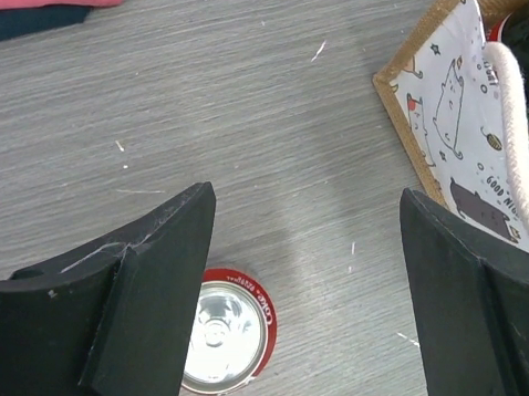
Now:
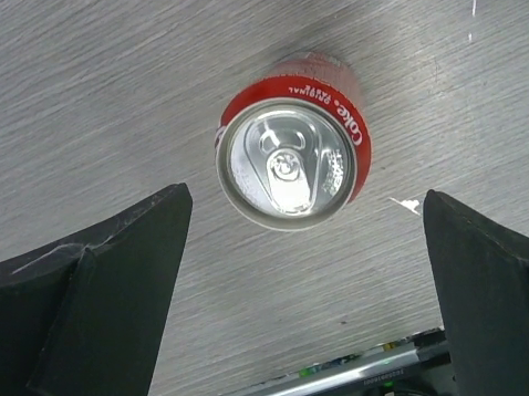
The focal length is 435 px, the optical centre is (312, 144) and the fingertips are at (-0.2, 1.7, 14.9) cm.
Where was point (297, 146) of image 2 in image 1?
[225, 319]
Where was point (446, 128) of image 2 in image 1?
[330, 341]
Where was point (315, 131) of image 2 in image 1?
[240, 309]
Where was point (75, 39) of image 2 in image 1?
[34, 225]
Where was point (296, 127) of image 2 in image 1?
[226, 305]
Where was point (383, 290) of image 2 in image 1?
out of view
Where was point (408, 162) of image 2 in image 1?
[298, 369]
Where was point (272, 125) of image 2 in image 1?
[209, 302]
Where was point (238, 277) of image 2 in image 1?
out of view
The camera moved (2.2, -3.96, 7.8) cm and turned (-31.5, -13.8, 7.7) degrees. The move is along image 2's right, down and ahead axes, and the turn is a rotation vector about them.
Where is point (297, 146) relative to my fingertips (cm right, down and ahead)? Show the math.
In image 1: (225, 319)
Lens distortion: small
Without the rotation = (225, 319) rotated by (31.5, 13.8, -7.7) degrees = (342, 72)
Parallax in y = 72 − 146 = -74 px
Pixels from centre = 72 − 144 = -72 px
Depth = (focal length × move down − pixels from centre × move ahead) / parallax = (435 × (-3.96) − (-72) × 7.8) / (-74) = (-1722.6 − (-561.6)) / (-74) = -1161 / (-74) = 15.7 cm
Right of the camera = (x − centre x) × depth / focal length = (297 − 312) × 15.7 / 435 = -0.5 cm
Down from the camera = (y − centre y) × depth / focal length = (146 − 144) × 15.7 / 435 = 0.1 cm
From the fingertips = (right, down, depth) − fingertips = (-0.5, 0.1, 15.7) − (-0.2, 1.7, 14.9) = (-0.3, -1.6, 0.8) cm
Between the fingers? no
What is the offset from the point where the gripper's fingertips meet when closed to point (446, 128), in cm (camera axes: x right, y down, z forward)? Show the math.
In image 1: (330, 341)
Lens distortion: small
Without the rotation = (330, 341) rotated by (31.5, 13.8, -7.7) degrees = (444, 81)
Parallax in y = 81 − 128 = -47 px
Pixels from centre = 81 − 144 = -63 px
Depth = (focal length × move down − pixels from centre × move ahead) / parallax = (435 × (-3.96) − (-63) × 7.8) / (-47) = (-1722.6 − (-491.4)) / (-47) = -1231.2 / (-47) = 26.2 cm
Right of the camera = (x − centre x) × depth / focal length = (446 − 312) × 26.2 / 435 = 8.1 cm
Down from the camera = (y − centre y) × depth / focal length = (128 − 144) × 26.2 / 435 = -1.0 cm
From the fingertips = (right, down, depth) − fingertips = (8.1, -1.0, 26.2) − (-0.2, 1.7, 14.9) = (8.3, -2.7, 11.3) cm
Between the fingers? no
